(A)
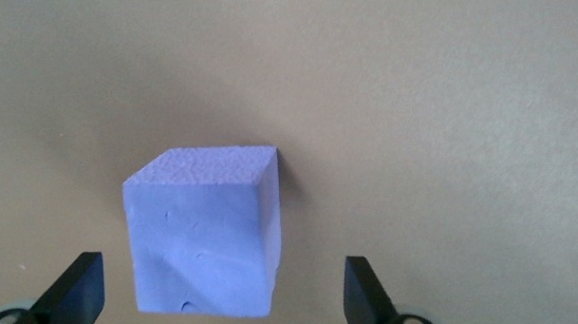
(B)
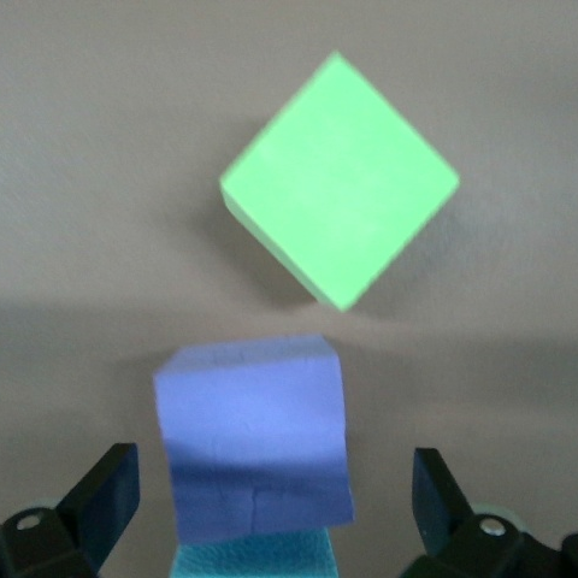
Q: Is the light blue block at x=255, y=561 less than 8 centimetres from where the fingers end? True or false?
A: True.
